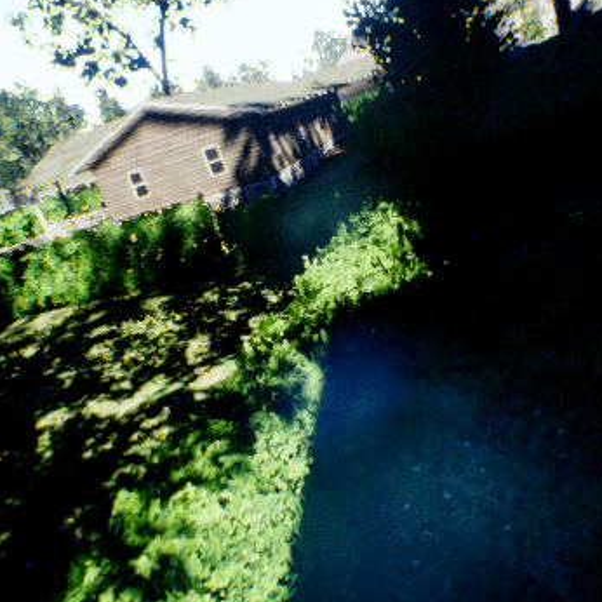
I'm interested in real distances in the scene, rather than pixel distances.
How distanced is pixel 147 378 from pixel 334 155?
1219 inches

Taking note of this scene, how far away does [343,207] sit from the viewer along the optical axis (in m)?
16.1

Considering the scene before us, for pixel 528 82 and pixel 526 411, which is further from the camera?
pixel 528 82

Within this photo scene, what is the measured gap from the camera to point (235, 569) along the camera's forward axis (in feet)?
10.6

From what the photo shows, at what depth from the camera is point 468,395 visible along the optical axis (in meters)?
6.98

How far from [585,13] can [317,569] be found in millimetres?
58773

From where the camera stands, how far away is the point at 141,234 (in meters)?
18.0

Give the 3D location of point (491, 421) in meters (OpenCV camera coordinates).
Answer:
(2.21, 1.40, 6.34)

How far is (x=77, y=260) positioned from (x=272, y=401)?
1640cm

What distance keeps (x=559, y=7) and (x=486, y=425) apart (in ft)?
223

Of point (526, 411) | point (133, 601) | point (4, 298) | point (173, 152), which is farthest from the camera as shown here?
point (173, 152)

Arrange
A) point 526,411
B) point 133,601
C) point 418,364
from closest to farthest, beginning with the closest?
point 133,601 < point 526,411 < point 418,364

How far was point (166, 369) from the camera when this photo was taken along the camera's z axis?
37.4ft

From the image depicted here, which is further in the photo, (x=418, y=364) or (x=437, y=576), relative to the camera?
(x=418, y=364)

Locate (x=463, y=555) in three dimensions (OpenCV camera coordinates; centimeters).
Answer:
(142, 222, 479)

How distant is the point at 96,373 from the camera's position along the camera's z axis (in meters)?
12.6

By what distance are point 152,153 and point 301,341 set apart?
1100 inches

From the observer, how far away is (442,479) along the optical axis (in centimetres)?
575

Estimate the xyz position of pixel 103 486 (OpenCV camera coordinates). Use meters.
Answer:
(-2.72, 2.57, 7.92)

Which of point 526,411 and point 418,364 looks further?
point 418,364

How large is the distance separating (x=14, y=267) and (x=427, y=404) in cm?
1743

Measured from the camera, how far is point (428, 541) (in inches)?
199

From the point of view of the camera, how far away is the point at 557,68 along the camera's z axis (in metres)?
25.6
